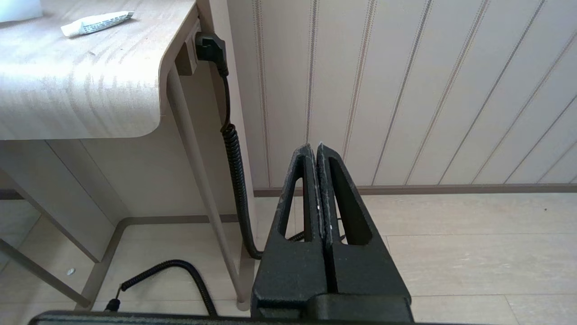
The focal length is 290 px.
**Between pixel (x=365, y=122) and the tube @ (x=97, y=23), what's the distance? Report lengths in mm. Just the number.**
717

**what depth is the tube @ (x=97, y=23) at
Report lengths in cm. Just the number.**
29.4

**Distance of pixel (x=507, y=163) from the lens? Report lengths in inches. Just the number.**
39.3

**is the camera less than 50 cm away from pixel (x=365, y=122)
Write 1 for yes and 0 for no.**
0

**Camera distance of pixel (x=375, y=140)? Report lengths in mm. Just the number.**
931

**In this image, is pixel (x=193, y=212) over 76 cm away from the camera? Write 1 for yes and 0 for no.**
1

